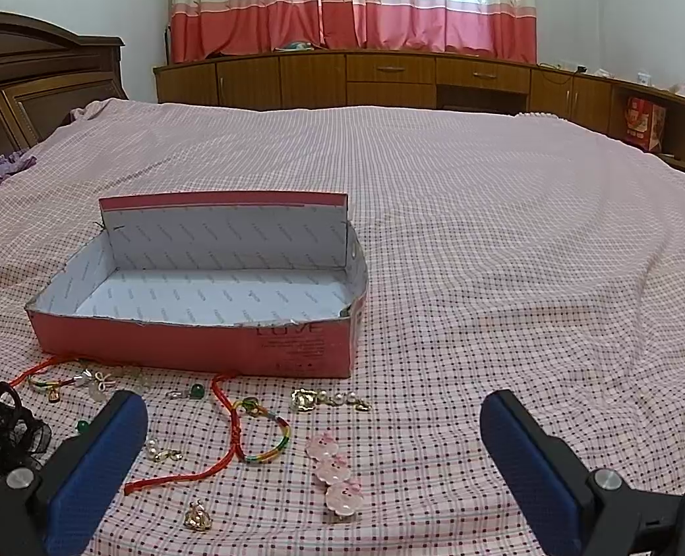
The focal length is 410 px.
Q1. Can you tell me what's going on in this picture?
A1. An open gripper faces a bed with a checkered cover, where small pieces of jewelry and trinkets lie in front of an empty cardboard box in a bedroom.

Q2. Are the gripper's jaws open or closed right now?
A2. They are open

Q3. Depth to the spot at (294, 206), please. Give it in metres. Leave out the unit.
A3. 0.390

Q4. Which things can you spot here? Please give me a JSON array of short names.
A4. ["open cardboard box", "checkered bedspread", "red cord bracelets", "pink flower ornament", "small gold charms", "black looped accessory", "wooden headboard", "wooden cabinets", "curtains", "gripper fingers"]

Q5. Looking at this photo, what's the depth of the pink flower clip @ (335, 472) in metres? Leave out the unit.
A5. 0.203

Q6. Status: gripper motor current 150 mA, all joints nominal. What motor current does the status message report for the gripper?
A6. The reported gripper motor current is 150 mA.

